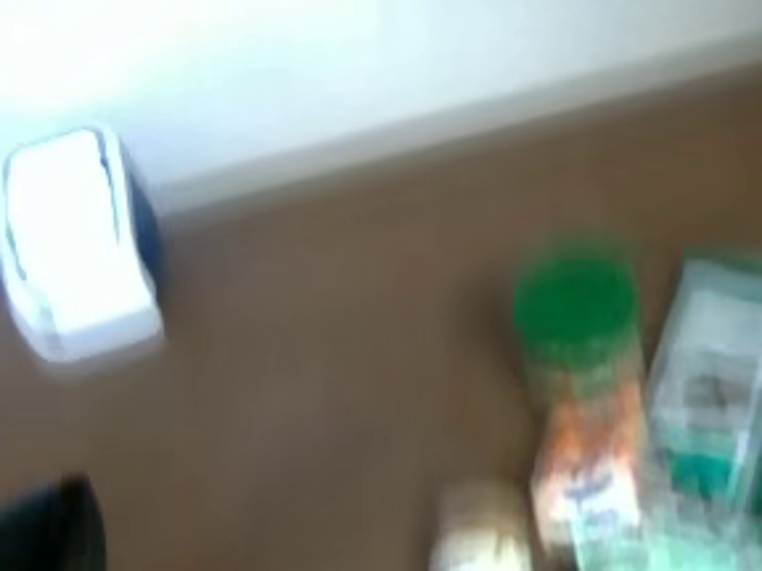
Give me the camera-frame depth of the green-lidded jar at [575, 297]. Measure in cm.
About 44.4 centimeters.
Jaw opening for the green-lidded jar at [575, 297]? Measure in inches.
About 2.4 inches.
